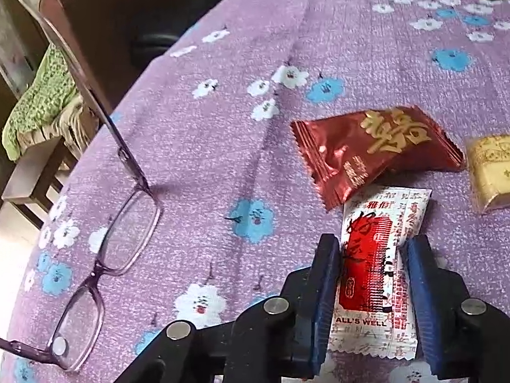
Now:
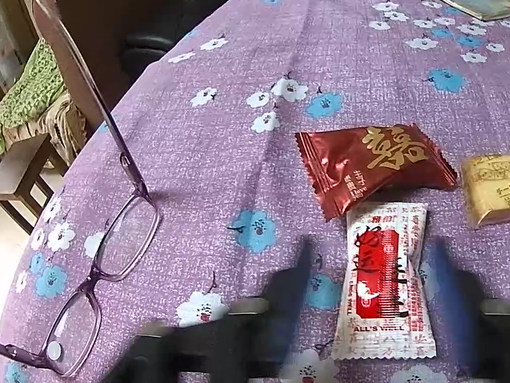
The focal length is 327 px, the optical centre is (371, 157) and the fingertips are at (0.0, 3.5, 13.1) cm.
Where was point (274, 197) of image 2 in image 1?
[272, 185]
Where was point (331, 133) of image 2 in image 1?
[329, 120]
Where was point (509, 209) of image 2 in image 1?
out of view
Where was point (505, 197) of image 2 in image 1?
out of view
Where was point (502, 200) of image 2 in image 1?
out of view
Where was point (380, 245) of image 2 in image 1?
[371, 232]
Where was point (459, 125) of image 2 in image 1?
[465, 105]
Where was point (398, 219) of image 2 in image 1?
[394, 206]
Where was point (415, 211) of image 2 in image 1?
[415, 198]
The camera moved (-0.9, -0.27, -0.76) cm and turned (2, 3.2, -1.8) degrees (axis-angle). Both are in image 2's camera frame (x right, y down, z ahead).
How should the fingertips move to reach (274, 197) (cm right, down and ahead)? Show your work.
Match in image 1: (272, 185)
Lens distortion: small
With the camera's turn undone = (272, 185) rotated by (-2, -3.2, 1.8) degrees = (250, 194)
Disparity in x = 250 - 274 = -24 px
Pixels from centre = 250 - 371 = -121 px
Depth = (focal length * move right - pixels from centre * move ahead) / disparity = (327 * (-0.9) - (-121) * (-0.76)) / (-24) = (-294.3 - 91.96) / (-24) = -386.26 / (-24) = 16.1 cm
Right of the camera ~ -5.0 cm
Down from the camera ~ 2.0 cm
From the fingertips = (right, down, depth) - fingertips = (-5.0, 2.0, 16.1) - (0.0, 3.5, 13.1) = (-5.0, -1.5, 3.0) cm
Would the fingertips close on that exact spot? no
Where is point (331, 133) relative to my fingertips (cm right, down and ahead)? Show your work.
Match in image 1: (329, 120)
Lens distortion: small
With the camera's turn undone = (329, 120) rotated by (-2, -3.2, 1.8) degrees = (311, 130)
Disparity in x = 311 - 331 = -20 px
Pixels from centre = 311 - 371 = -60 px
Depth = (focal length * move right - pixels from centre * move ahead) / disparity = (327 * (-0.9) - (-60) * (-0.76)) / (-20) = (-294.3 - 45.6) / (-20) = -339.9 / (-20) = 17.0 cm
Right of the camera = (x - centre x) * depth / focal length = (331 - 371) * 17.0 / 327 = -2.1 cm
Down from the camera = (y - centre y) * depth / focal length = (133 - 157) * 17.0 / 327 = -1.2 cm
From the fingertips = (right, down, depth) - fingertips = (-2.1, -1.2, 17.0) - (0.0, 3.5, 13.1) = (-2.1, -4.7, 3.9) cm
Would the fingertips close on that exact spot? no
